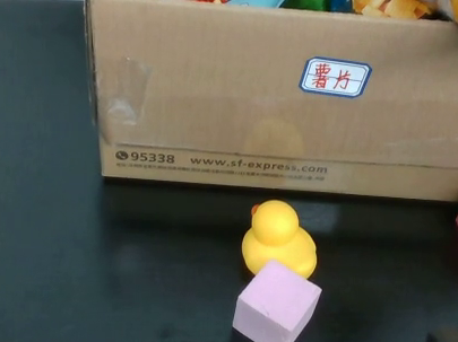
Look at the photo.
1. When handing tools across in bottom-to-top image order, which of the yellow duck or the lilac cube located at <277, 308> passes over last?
The yellow duck
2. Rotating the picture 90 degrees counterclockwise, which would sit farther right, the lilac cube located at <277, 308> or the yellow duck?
The lilac cube
